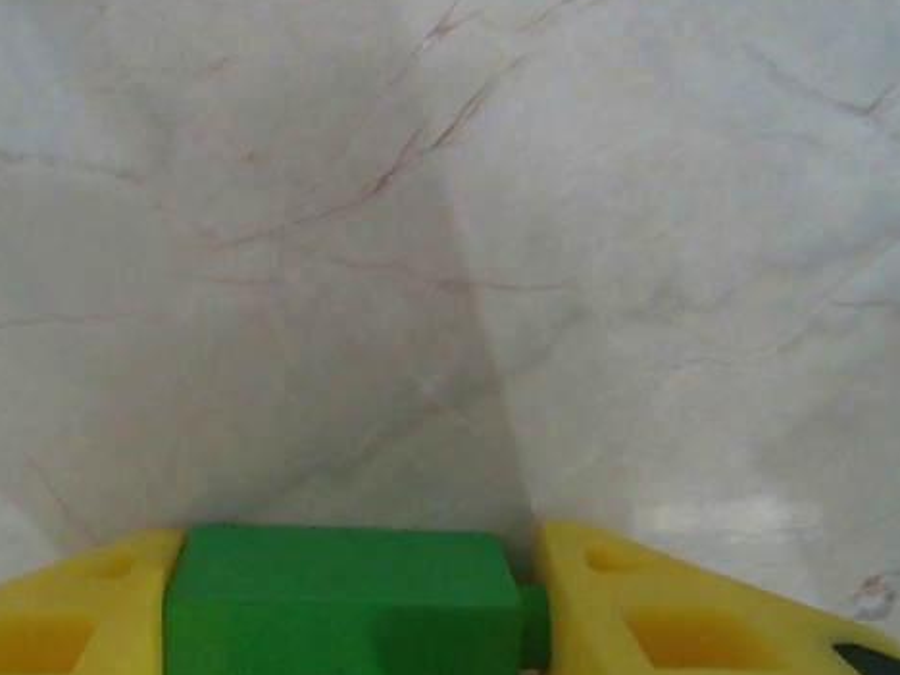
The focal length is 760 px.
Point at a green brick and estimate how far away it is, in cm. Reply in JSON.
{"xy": [308, 637], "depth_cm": 7.9}
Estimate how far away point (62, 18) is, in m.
0.08
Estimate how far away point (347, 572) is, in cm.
8.3
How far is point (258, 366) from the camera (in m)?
0.09
